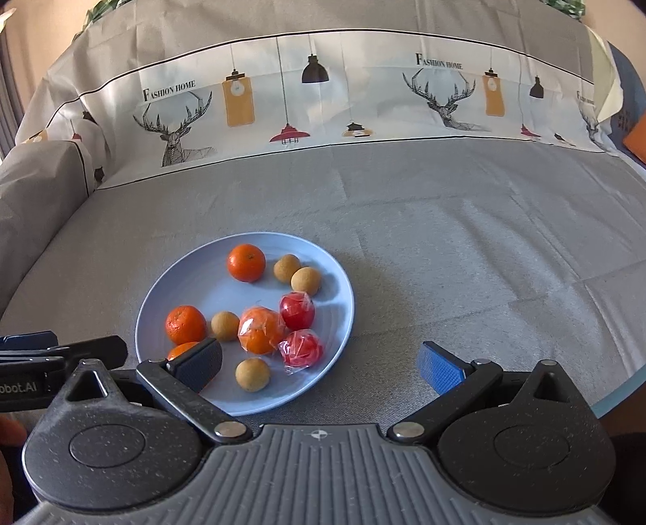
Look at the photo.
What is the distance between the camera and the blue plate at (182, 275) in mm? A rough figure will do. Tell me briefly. 291 mm from the camera.
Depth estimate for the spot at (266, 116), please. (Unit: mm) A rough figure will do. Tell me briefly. About 570 mm from the camera.
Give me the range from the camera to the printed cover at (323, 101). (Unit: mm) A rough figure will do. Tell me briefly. 565 mm from the camera.
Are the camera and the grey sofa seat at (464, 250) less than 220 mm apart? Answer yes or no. No.
